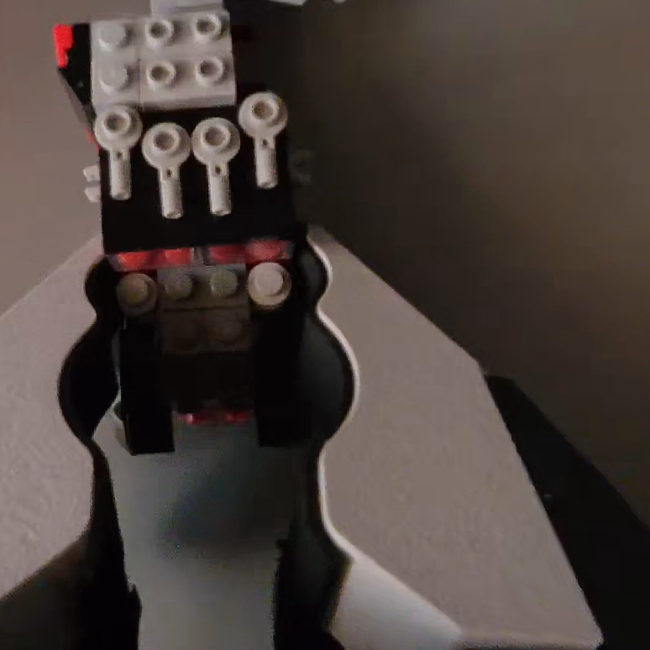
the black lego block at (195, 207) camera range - 10.8 centimeters
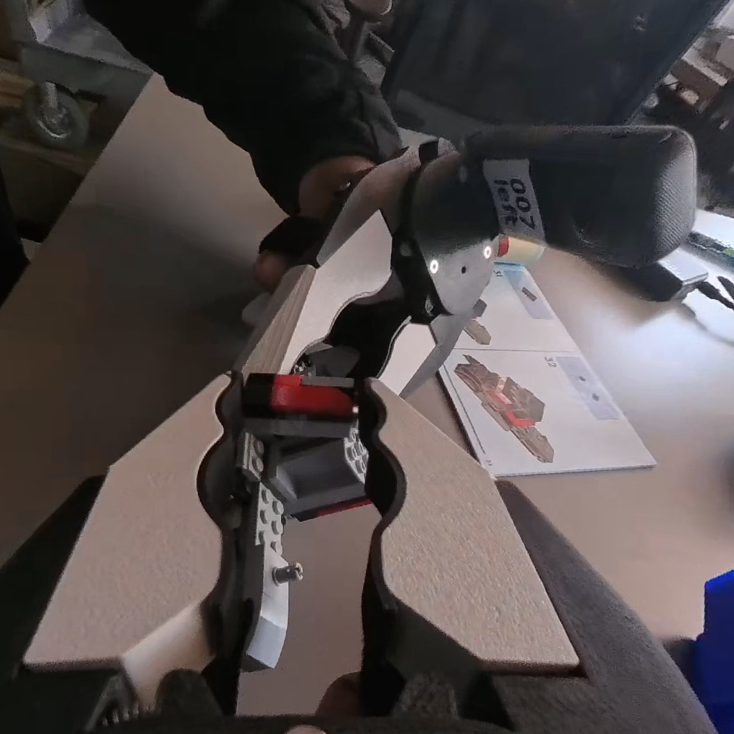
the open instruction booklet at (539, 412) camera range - 31.6 centimeters
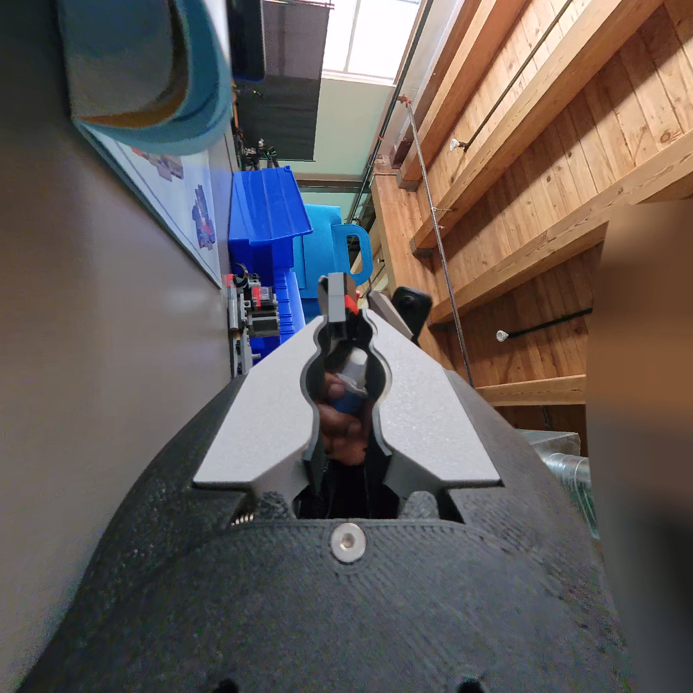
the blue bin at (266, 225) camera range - 37.4 centimeters
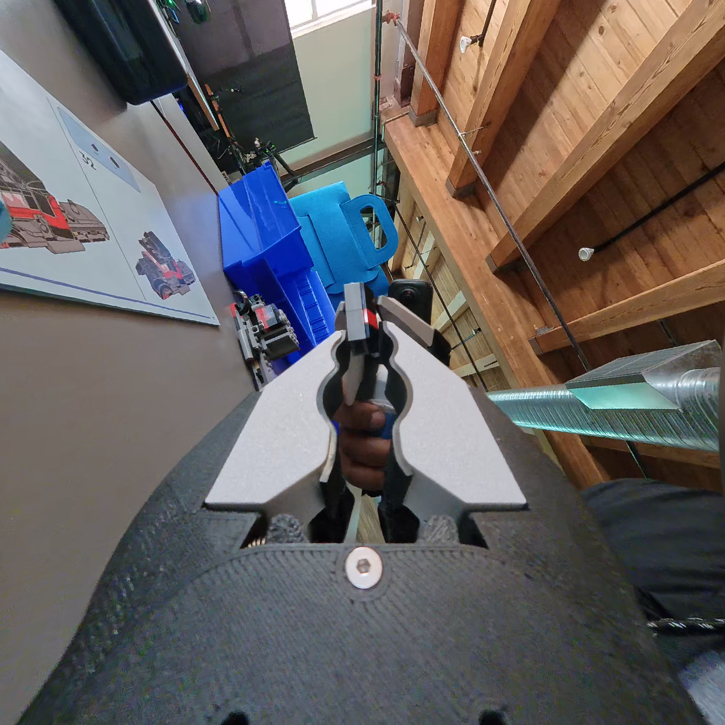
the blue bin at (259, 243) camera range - 35.0 centimeters
